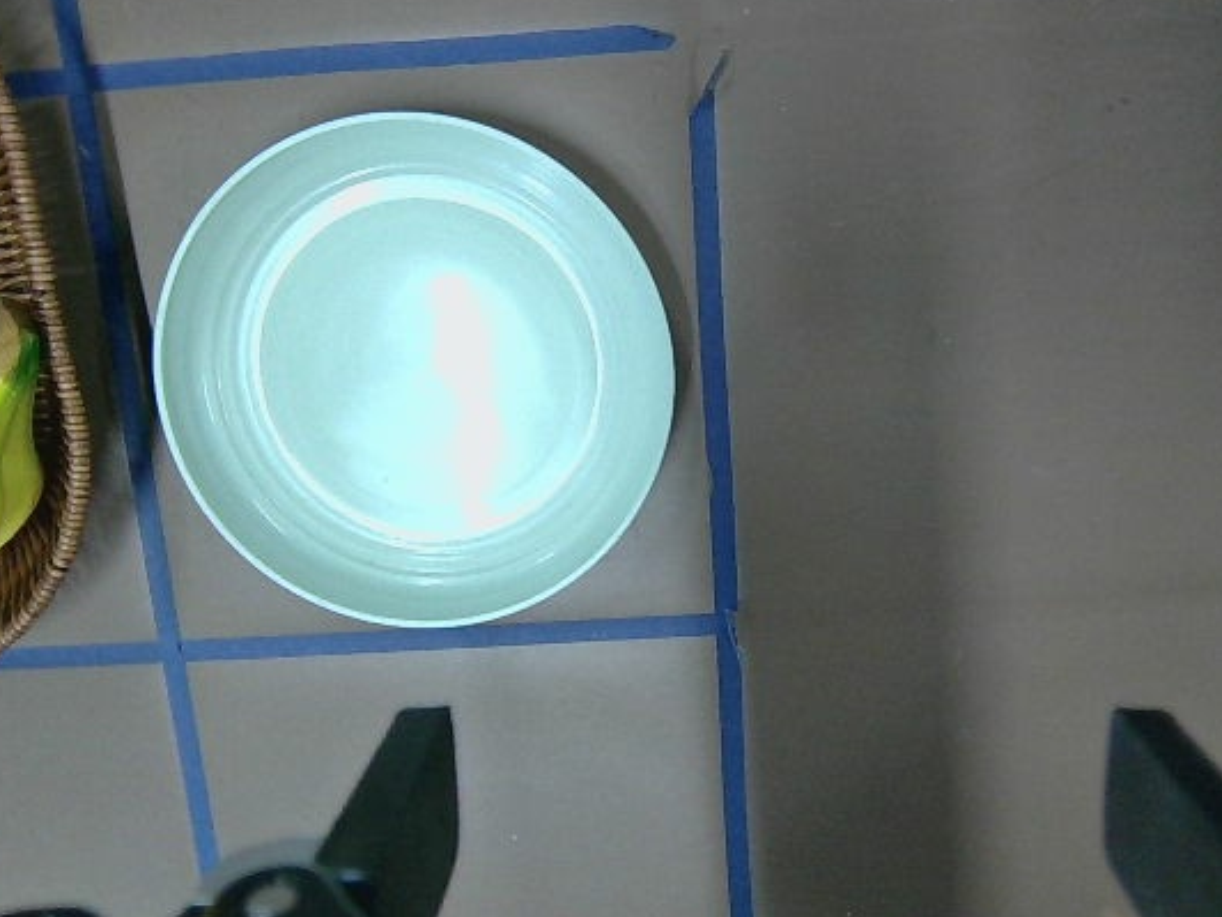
Give me the range from the camera to the pale mint-green plate.
Options: 23.2 cm | 42.1 cm | 12.8 cm
Answer:
42.1 cm
Tell me the width of the pale mint-green plate in the real world.
Options: 30.1 cm | 46.7 cm | 19.4 cm | 72.5 cm
Answer:
19.4 cm
